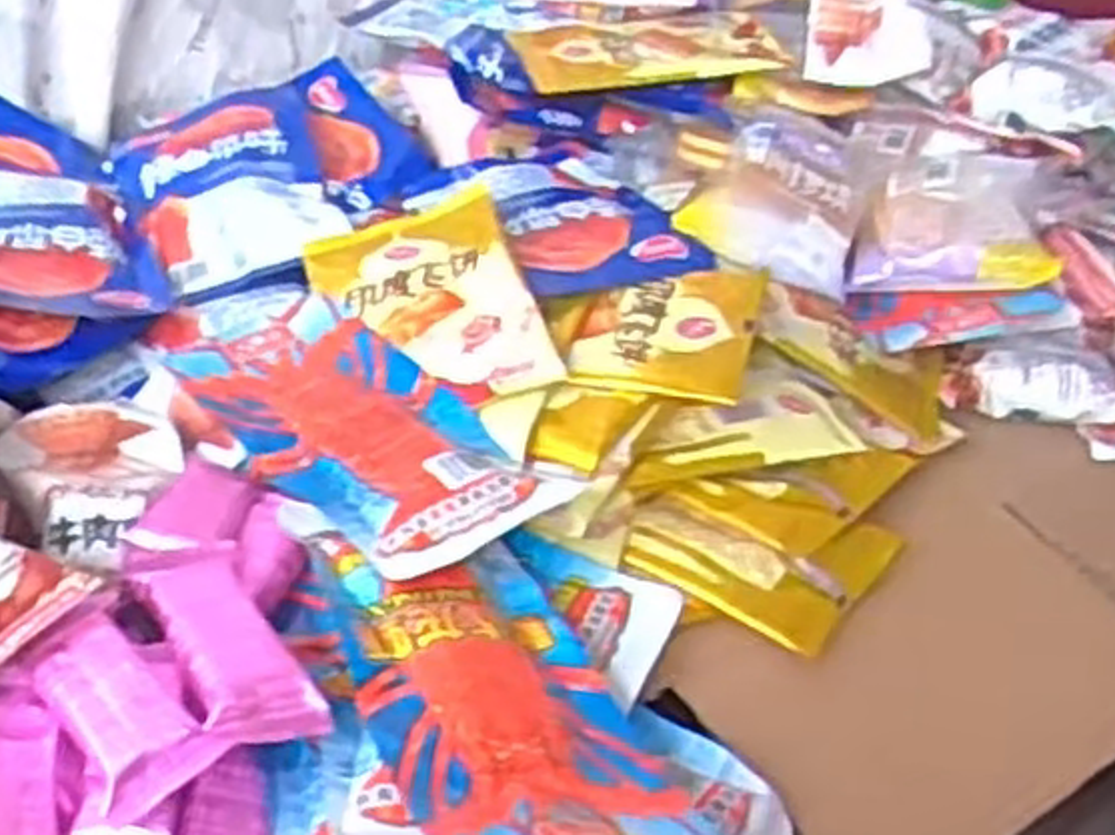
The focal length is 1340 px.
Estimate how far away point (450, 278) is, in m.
0.659
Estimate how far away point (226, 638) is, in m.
0.476
